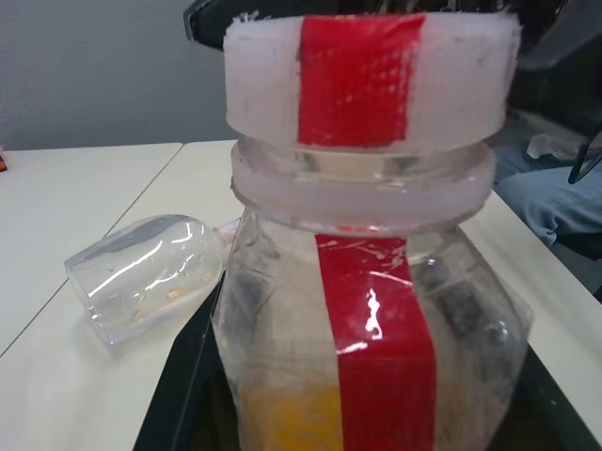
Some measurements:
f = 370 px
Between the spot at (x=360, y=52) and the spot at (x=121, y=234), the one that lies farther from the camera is the spot at (x=121, y=234).
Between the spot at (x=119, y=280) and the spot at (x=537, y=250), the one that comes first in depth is the spot at (x=119, y=280).
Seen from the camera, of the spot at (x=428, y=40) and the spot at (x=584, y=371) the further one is the spot at (x=584, y=371).
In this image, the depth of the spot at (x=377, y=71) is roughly 6.2 cm.
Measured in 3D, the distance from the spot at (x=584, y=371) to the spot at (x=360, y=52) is 23.4 cm.
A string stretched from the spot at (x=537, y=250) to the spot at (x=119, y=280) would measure 31.4 cm.
